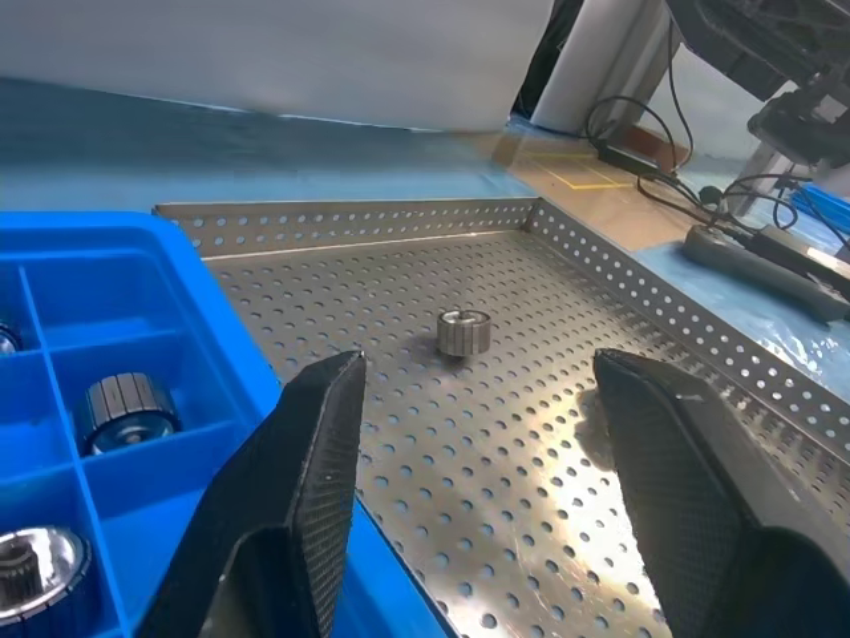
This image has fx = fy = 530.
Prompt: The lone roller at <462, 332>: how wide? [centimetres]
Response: 3.4 centimetres

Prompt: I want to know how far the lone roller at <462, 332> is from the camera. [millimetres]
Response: 324 millimetres

